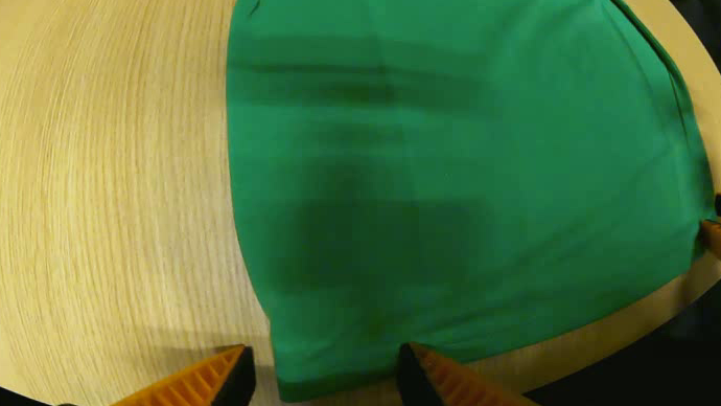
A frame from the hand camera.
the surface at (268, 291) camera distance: 4.9 inches
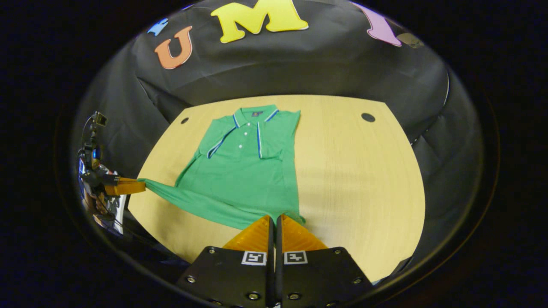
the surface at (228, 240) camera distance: 9.4 inches
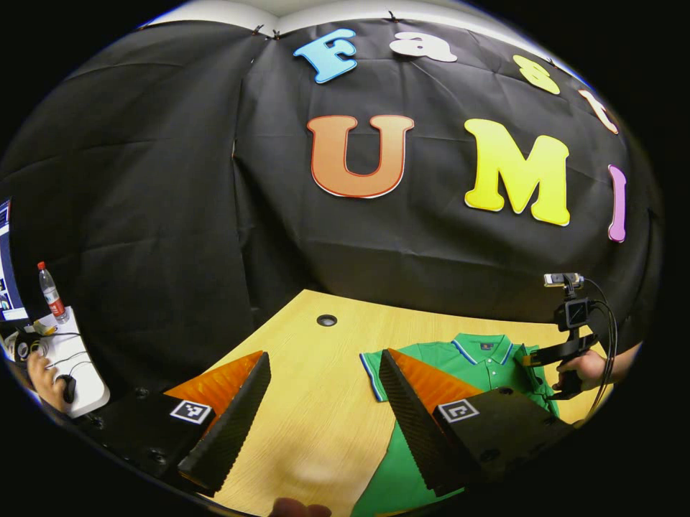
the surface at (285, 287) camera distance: 30.9 inches
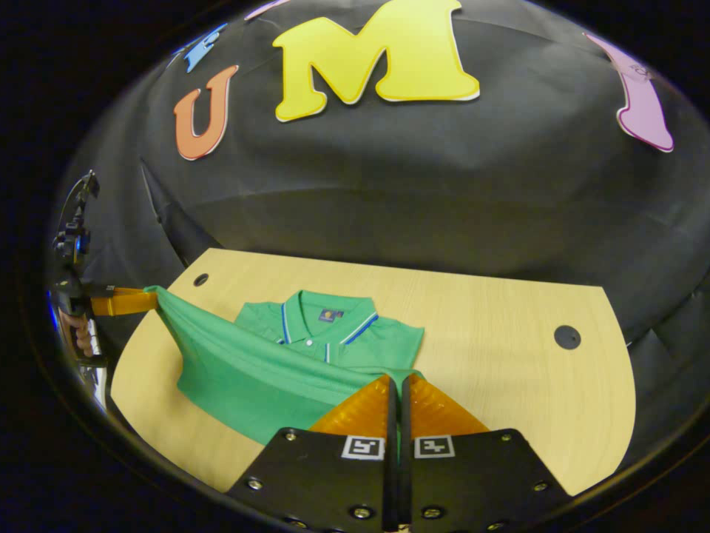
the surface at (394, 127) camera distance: 12.1 inches
